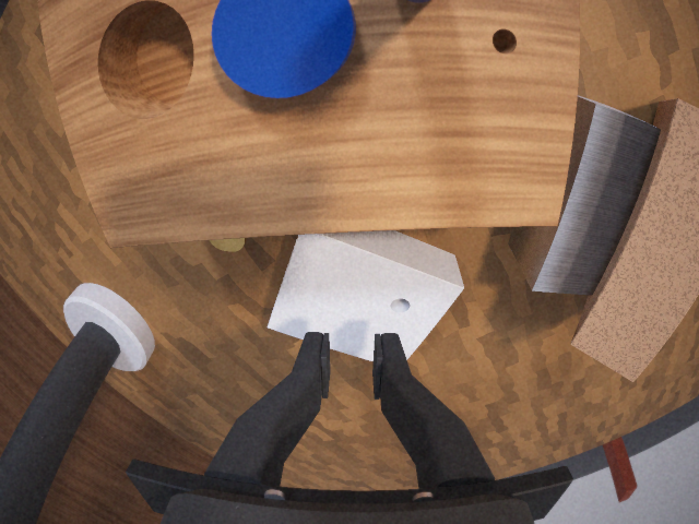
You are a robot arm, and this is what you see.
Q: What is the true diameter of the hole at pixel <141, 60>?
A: about 0.04 m
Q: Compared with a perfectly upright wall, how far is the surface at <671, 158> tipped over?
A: about 50 degrees
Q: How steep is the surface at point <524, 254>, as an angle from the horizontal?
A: about 90 degrees
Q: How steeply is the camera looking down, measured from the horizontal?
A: about 54 degrees
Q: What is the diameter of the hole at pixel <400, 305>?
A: about 0.01 m
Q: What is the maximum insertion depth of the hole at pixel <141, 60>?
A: about 0.02 m
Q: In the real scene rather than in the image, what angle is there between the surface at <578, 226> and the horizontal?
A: about 0 degrees
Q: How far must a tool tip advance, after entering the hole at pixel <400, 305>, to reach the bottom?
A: about 0.01 m
